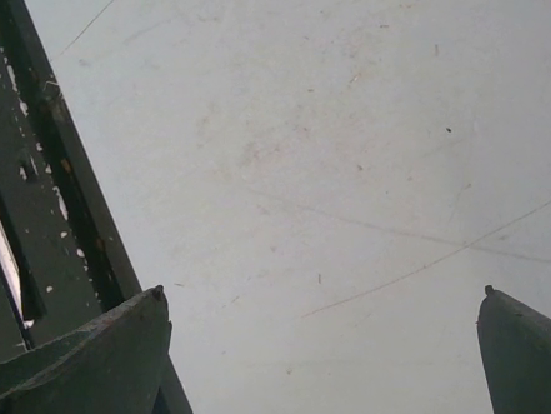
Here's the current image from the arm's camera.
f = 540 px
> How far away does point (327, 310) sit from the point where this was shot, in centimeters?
Around 34.4 cm.
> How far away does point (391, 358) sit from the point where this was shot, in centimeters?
Around 33.2 cm.
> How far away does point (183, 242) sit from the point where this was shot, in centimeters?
Around 36.8 cm.
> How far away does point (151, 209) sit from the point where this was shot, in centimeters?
Around 37.5 cm.
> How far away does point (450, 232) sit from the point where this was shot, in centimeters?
Around 33.1 cm.
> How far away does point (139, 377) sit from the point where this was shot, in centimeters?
Around 12.3 cm.
